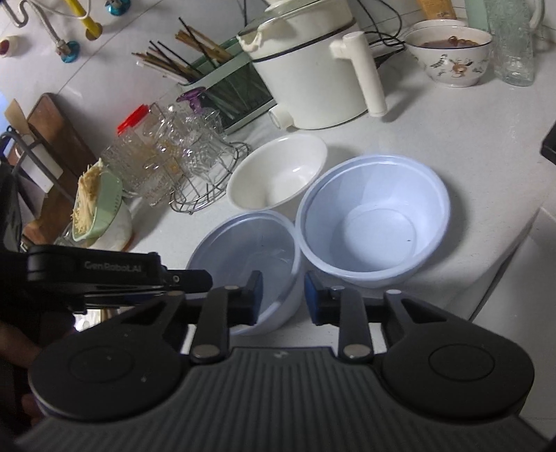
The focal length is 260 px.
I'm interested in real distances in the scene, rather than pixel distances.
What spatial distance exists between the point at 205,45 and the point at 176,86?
11.0cm

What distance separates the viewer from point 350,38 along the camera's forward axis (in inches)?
8.91

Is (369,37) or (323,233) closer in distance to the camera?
(323,233)

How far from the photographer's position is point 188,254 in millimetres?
323

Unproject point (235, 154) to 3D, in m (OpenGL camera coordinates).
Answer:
(-0.076, 0.096, -0.414)

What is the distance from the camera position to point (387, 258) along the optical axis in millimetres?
197

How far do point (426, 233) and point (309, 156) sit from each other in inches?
6.27

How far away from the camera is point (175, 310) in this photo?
0.074 metres

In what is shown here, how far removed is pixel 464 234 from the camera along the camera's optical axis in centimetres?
17.3

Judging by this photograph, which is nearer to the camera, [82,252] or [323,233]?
[82,252]

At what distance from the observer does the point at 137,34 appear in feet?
1.324

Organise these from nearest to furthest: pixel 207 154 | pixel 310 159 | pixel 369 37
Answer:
pixel 310 159, pixel 207 154, pixel 369 37

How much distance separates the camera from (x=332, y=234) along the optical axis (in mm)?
232

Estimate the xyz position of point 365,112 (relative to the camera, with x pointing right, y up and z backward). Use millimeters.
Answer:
(125, 150, -349)

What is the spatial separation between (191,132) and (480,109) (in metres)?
0.395

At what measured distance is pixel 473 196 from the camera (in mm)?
188

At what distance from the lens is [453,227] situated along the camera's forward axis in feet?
0.597

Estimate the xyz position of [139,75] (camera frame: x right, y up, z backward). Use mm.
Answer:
(-325, 314, -461)

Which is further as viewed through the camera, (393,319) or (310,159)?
(310,159)

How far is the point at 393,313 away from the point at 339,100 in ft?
1.041

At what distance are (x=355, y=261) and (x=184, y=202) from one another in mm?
302

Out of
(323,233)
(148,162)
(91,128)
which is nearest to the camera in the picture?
(323,233)

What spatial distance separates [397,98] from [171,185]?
42.7 centimetres
